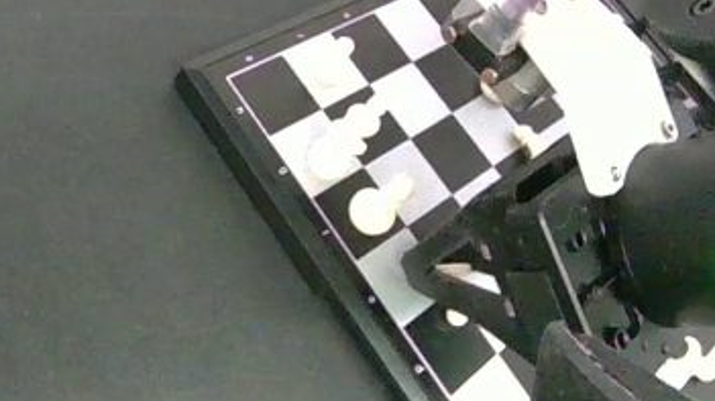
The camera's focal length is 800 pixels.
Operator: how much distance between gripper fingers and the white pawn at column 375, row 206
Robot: 246 mm.
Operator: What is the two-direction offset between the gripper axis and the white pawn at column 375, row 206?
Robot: 51 mm right; 114 mm down.
